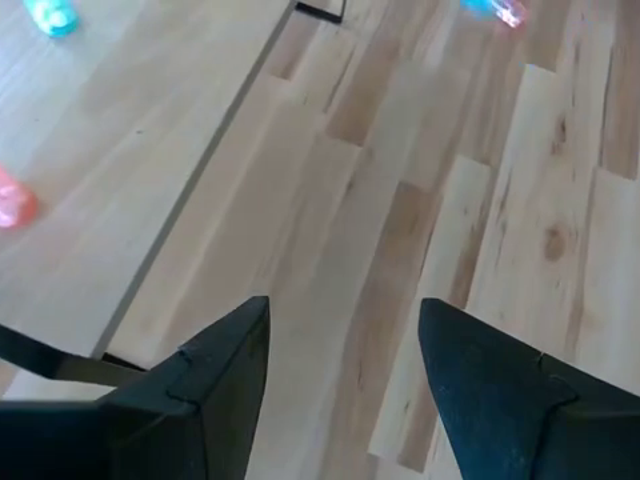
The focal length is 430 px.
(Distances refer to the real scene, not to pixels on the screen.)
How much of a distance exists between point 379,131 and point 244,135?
5.06 inches

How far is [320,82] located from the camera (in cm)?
43.3

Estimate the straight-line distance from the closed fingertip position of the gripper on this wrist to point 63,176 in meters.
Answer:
0.183

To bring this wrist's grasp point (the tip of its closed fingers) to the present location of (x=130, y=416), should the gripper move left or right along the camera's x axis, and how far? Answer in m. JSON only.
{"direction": "left", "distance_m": 0.026}

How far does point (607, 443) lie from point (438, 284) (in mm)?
326

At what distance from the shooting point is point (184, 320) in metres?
0.339

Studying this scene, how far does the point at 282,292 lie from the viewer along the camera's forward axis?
0.354 metres

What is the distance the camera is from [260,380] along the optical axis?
92mm

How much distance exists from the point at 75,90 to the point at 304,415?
262 mm

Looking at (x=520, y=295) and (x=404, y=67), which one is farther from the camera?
(x=404, y=67)

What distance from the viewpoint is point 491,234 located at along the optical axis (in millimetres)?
389

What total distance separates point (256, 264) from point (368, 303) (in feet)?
0.322

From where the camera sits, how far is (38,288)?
196 mm

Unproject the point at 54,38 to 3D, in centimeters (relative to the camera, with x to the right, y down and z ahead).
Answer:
(-15.4, -11.7, 24.6)

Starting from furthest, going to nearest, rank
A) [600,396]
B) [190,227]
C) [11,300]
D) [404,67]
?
[404,67] > [190,227] > [11,300] > [600,396]

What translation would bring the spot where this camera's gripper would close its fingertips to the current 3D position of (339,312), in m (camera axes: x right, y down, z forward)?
(0.007, 0.039, 0.242)

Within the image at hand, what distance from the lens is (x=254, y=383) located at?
0.086 m

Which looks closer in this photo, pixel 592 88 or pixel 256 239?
pixel 256 239

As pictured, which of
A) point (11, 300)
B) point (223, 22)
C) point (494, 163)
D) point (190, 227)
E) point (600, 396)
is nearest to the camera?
point (600, 396)

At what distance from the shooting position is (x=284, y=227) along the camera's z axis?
1.228 ft

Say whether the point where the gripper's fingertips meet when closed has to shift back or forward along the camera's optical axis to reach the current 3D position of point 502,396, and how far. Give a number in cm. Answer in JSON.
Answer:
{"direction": "back", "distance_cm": 4.0}

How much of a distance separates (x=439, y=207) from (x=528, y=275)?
97 mm

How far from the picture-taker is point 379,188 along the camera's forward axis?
1.298ft

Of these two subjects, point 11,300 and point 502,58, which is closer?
point 11,300

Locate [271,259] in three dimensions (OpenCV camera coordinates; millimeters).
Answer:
(-41, 16, 363)

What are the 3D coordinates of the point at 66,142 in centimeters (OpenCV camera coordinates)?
(-13.3, -5.1, 22.4)

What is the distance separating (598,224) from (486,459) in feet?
1.321
